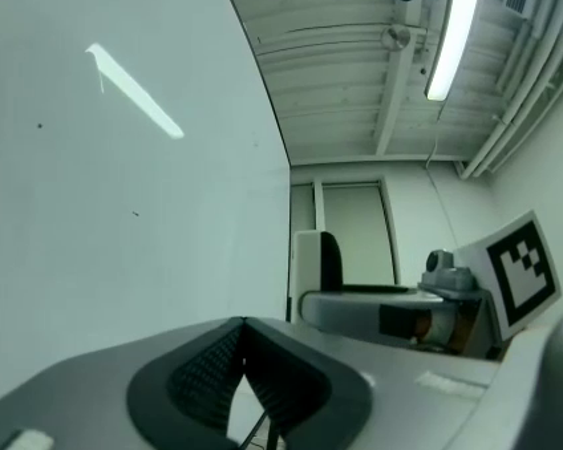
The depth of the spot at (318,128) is 197 centimeters.
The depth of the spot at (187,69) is 16 centimeters.
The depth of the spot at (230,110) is 27 centimeters.
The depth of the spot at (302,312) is 14 centimeters.
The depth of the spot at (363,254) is 196 centimeters.
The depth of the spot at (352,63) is 130 centimeters.
